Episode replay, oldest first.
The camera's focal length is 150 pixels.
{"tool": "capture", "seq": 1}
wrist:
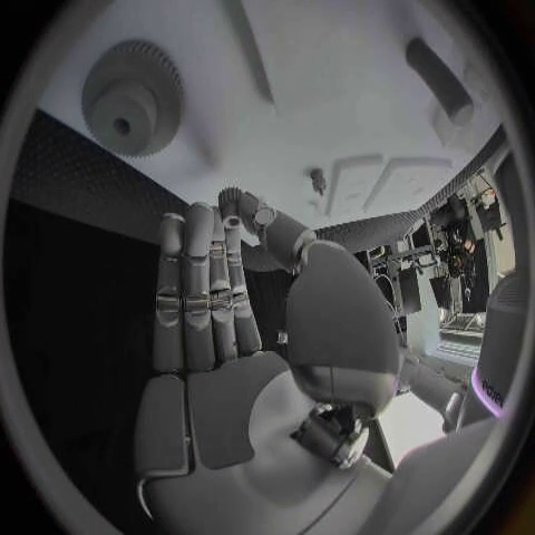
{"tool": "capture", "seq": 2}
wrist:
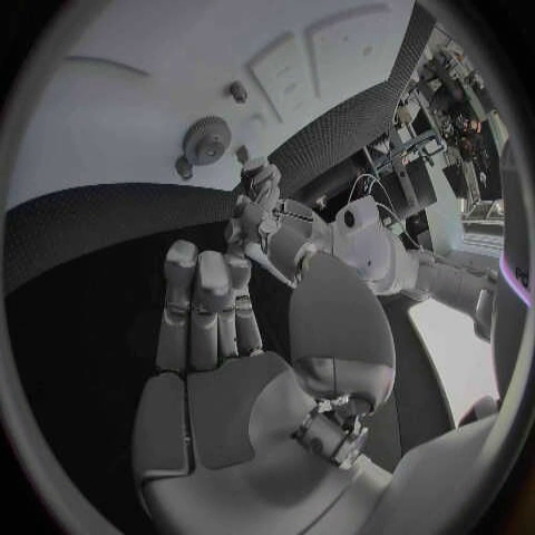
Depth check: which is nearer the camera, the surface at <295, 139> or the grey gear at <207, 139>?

The grey gear at <207, 139> is nearer the lens.

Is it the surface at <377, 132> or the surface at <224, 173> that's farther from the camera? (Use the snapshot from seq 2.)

The surface at <377, 132>.

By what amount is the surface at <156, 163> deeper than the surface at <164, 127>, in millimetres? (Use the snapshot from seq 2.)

That's about 32 millimeters.

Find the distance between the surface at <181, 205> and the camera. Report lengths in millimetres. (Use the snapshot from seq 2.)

It's about 259 millimeters away.

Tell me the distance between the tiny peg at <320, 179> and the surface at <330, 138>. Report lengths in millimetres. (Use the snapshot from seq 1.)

Looks like 38 millimeters.

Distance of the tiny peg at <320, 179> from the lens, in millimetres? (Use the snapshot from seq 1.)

About 131 millimeters.

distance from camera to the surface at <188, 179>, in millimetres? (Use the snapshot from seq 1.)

120 millimeters, roughly.

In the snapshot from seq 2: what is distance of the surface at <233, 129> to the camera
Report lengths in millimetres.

Estimated at 165 millimeters.

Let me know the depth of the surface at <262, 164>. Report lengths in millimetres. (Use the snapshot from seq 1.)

121 millimeters, roughly.

